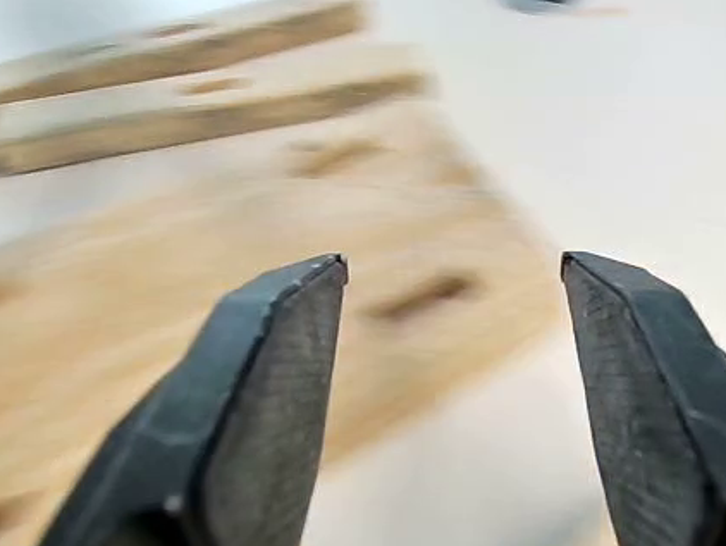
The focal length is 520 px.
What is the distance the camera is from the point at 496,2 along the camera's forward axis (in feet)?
1.17

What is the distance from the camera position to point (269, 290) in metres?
0.08

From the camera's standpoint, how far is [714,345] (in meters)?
0.06

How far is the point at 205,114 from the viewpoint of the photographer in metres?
0.28

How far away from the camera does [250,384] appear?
2.54 inches

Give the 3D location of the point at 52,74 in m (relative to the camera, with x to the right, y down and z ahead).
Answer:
(-0.159, -0.103, 0.295)

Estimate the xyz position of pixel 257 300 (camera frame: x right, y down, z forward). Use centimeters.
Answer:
(-1.5, 0.4, 7.7)

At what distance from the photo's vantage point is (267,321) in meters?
0.07

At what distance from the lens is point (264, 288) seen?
0.08 meters

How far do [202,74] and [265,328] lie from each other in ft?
0.88

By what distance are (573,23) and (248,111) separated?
0.728 feet

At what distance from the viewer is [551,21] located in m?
0.33

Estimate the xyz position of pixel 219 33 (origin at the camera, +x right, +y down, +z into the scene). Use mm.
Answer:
(-79, -134, 304)

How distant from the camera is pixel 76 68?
296 mm
